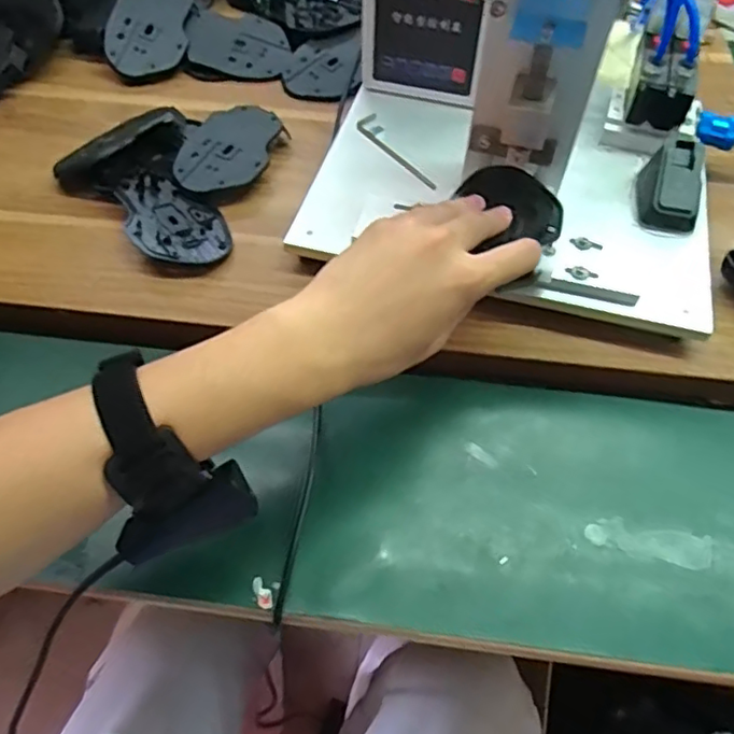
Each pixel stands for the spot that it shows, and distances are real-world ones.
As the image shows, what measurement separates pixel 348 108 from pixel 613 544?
16.34 inches

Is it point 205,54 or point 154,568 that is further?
point 205,54

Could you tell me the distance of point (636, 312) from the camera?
0.437 m

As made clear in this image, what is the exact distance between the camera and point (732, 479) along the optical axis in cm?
41.6

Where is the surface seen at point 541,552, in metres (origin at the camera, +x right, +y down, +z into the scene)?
(0.107, 0.113, 0.392)

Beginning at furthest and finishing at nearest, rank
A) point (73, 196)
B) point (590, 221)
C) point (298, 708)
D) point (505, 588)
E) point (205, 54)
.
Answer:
point (298, 708)
point (205, 54)
point (73, 196)
point (590, 221)
point (505, 588)

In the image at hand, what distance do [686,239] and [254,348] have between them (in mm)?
341

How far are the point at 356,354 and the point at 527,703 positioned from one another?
34.0 centimetres

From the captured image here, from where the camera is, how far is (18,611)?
3.262ft

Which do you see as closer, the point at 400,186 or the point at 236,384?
the point at 236,384

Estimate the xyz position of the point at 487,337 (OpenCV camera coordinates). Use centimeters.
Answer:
(8.2, -2.0, 44.0)

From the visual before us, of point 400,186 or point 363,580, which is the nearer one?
point 363,580

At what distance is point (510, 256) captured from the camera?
348 millimetres

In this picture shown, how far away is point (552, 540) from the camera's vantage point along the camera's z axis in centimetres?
39.5

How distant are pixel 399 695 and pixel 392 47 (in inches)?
20.54

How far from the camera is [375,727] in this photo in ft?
1.582

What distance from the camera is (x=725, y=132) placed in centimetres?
51.7

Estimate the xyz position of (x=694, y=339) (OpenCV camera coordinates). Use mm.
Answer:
(221, -19, 432)

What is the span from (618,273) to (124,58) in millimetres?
497

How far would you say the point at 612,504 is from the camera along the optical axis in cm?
40.6

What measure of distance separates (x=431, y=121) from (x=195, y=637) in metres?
0.479

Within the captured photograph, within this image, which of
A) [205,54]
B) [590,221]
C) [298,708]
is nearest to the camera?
[590,221]

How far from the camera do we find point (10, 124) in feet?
1.948
